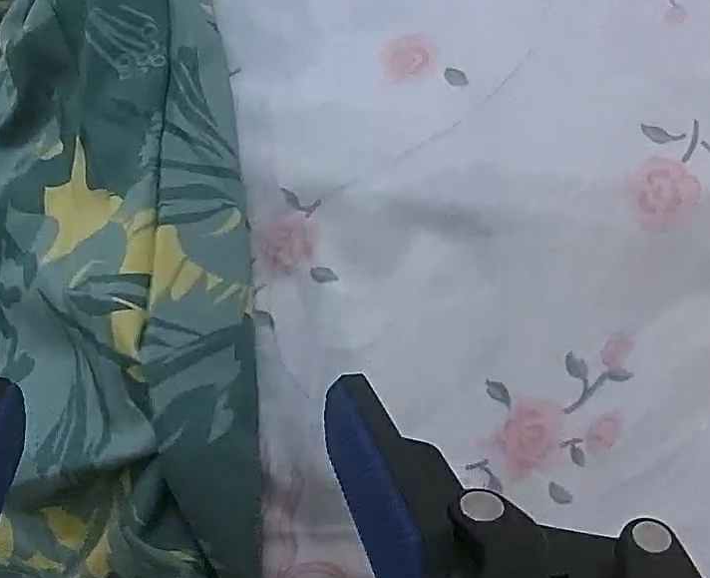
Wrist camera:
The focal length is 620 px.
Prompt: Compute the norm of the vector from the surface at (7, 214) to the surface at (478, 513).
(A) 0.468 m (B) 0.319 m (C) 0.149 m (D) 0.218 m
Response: (D)

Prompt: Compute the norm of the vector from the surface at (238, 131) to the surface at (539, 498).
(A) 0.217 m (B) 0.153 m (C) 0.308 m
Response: (B)

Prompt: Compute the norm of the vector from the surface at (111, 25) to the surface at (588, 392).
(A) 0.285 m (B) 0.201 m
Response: (B)

